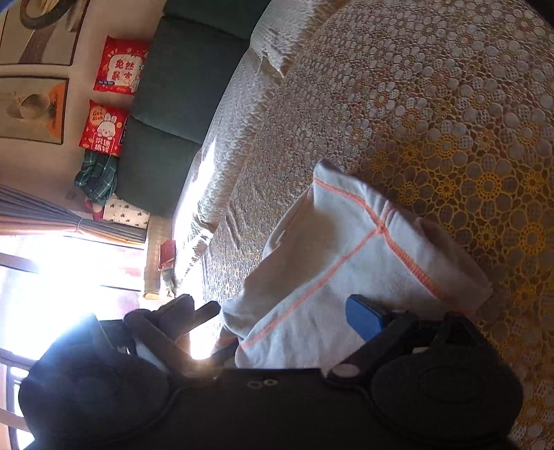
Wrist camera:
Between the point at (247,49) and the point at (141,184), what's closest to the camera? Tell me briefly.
The point at (247,49), I think.
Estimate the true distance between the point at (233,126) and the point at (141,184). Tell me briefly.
Around 1047 mm, point to point.
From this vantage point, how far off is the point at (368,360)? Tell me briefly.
Depth: 62 mm.
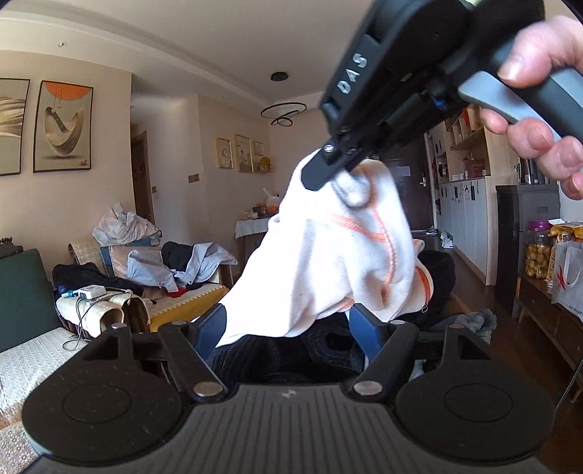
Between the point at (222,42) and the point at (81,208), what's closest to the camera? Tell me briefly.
The point at (81,208), I think.
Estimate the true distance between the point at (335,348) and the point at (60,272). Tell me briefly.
Around 1637 mm, point to point.
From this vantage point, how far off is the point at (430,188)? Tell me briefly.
Depth: 4675 mm.
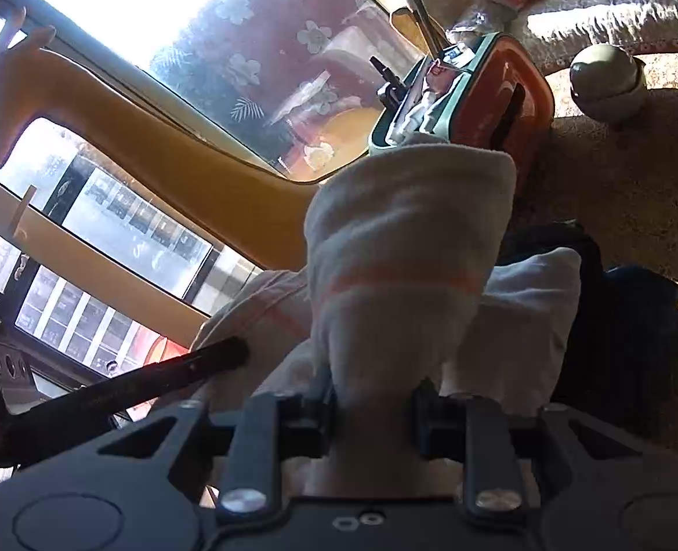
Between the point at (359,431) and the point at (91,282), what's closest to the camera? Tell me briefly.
The point at (359,431), I think.
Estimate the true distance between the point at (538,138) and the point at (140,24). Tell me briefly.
Around 950 mm, point to point.
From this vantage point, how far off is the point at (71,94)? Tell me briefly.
Depth: 578 mm.
